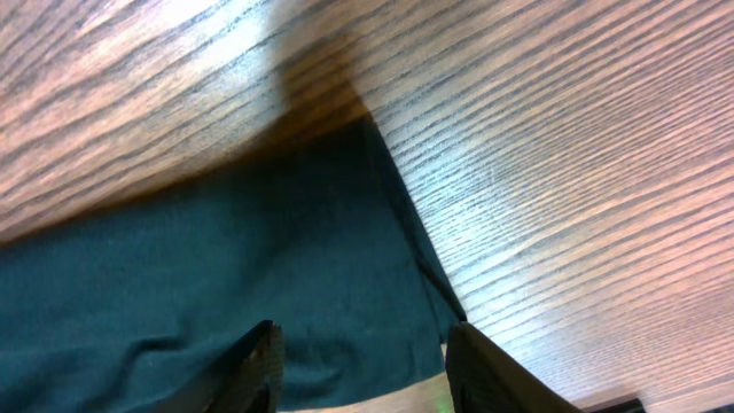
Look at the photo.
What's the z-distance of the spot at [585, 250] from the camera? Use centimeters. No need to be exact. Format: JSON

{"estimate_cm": 18}

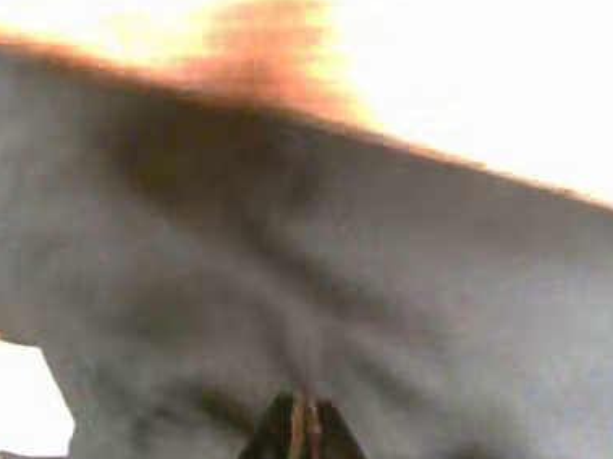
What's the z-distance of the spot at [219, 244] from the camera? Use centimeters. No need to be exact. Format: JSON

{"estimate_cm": 15}

